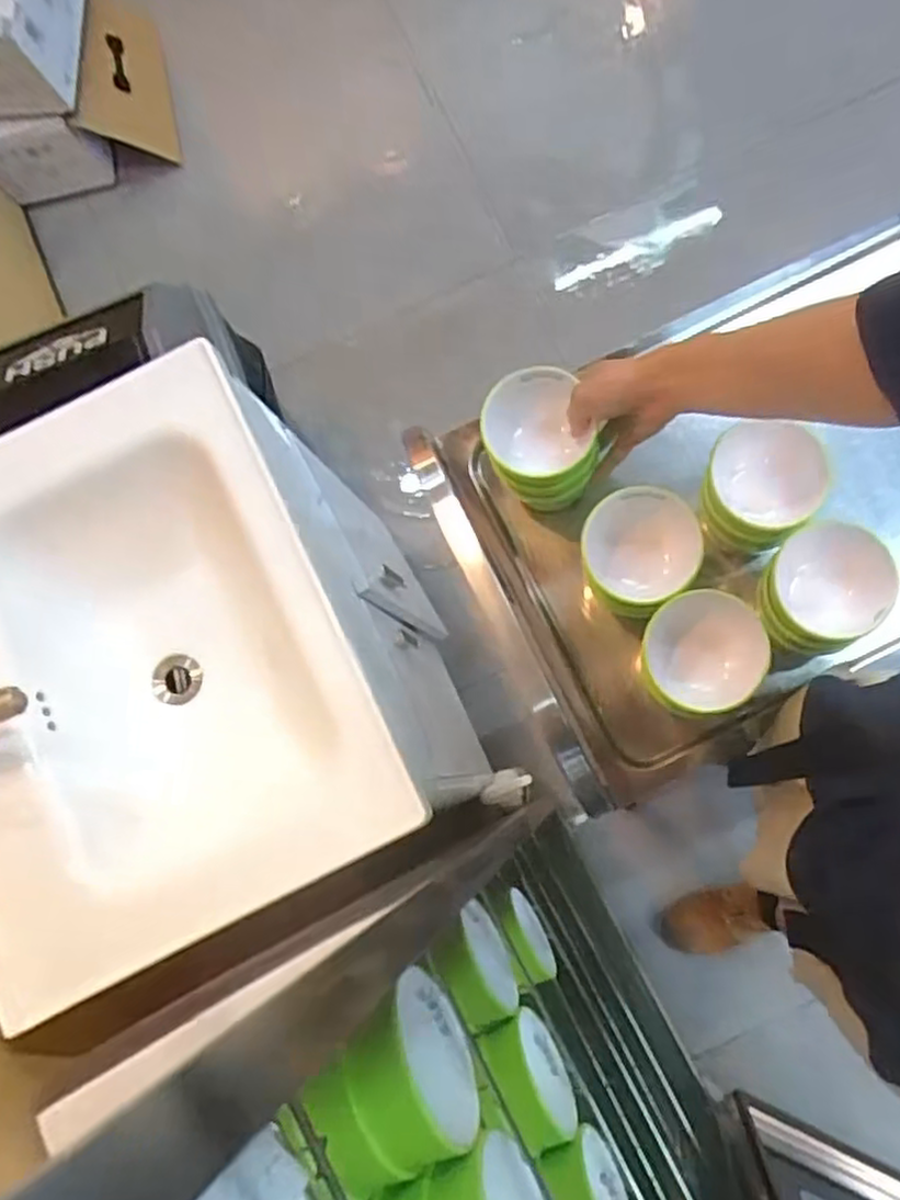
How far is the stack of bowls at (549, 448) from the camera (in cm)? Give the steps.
Opposite edges: (541, 365), (542, 512)
Real span ≈ 15.0 cm
Apparent span = sqrt((542 - 541)^2 + (512 - 365)^2) = 147 px
Focal length ≈ 790 px
Depth = focal length * real span / apparent span = 790 * 15.0 / 147 = 80.6 cm
